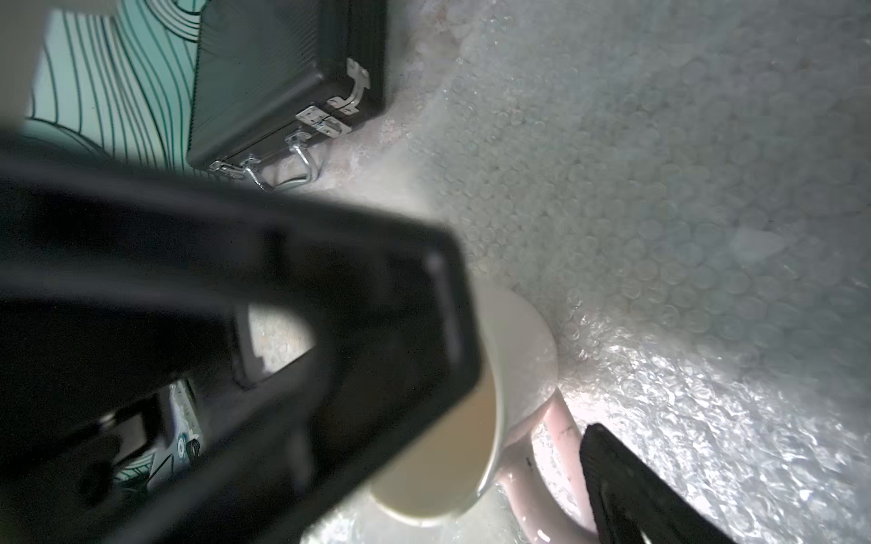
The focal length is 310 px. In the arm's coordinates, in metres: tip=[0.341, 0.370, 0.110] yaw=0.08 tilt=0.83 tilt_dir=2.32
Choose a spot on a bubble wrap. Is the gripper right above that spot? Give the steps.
Bubble wrap: at (633, 148)
Spot straight below the gripper: (544, 385)
Gap right in the picture ≈ 0.053 m
Gap up in the picture ≈ 0.121 m
Picture right, in the arm's axes = (cos(yaw), sin(yaw)) = (cos(0.08), sin(0.08)) = (0.997, 0.080)
Picture up, in the arm's axes = (-sin(yaw), cos(yaw)) = (-0.080, 0.997)
Move = gap right × picture right + gap up × picture up = 0.053 × (0.997, 0.080) + 0.121 × (-0.080, 0.997) = (0.043, 0.125) m
New position = tip + move = (0.341, 0.370) + (0.043, 0.125) = (0.384, 0.495) m
Length of the move = √(0.043² + 0.125²) = 0.132 m
Lined up (within 0.02 m)? 0.132 ≥ 0.02, so no
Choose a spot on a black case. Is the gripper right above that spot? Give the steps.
Black case: at (276, 50)
Spot straight below the gripper: (544, 385)
Gap right in the picture ≈ -0.207 m
Gap up in the picture ≈ 0.258 m
Picture right, in the arm's axes = (cos(yaw), sin(yaw)) = (cos(0.08), sin(0.08)) = (0.997, 0.080)
Picture up, in the arm's axes = (-sin(yaw), cos(yaw)) = (-0.080, 0.997)
Move = gap right × picture right + gap up × picture up = -0.207 × (0.997, 0.080) + 0.258 × (-0.080, 0.997) = (-0.227, 0.241) m
New position = tip + move = (0.341, 0.370) + (-0.227, 0.241) = (0.114, 0.611) m
Length of the move = √((-0.227)² + 0.241²) = 0.331 m
Lined up (within 0.02 m)? 0.331 ≥ 0.02, so no
